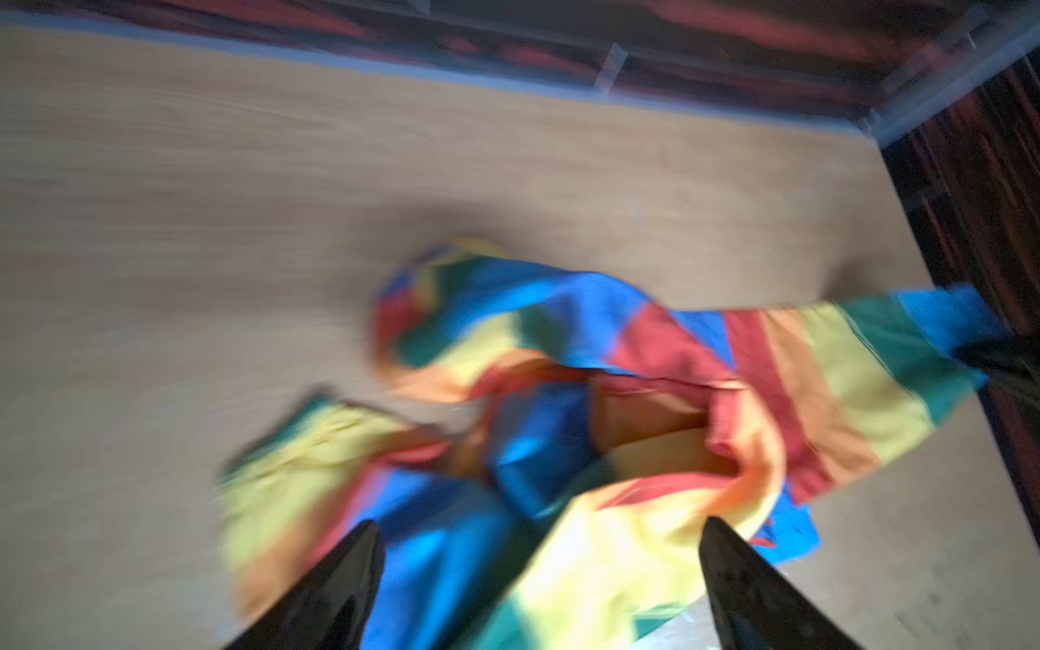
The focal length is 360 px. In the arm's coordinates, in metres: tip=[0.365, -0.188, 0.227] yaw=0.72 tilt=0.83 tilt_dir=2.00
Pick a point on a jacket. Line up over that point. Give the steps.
Jacket: at (619, 427)
Going straight down, the gripper lands at: (455, 484)
Gap right in the image ~ 0.110 m
Gap up in the image ~ 0.035 m
Image right, in the arm's axes = (cos(yaw), sin(yaw)) = (cos(0.72), sin(0.72)) = (0.752, 0.659)
Image up, in the arm's axes = (-sin(yaw), cos(yaw)) = (-0.659, 0.752)
Move = gap right * image right + gap up * image up = 0.110 * (0.752, 0.659) + 0.035 * (-0.659, 0.752) = (0.060, 0.099) m
Target = tip + move = (0.365, -0.188) + (0.060, 0.099) = (0.425, -0.089) m
Length of the move = sqrt(0.060**2 + 0.099**2) = 0.116 m
Lined up already (within 0.02 m)? 0.116 >= 0.02, so no
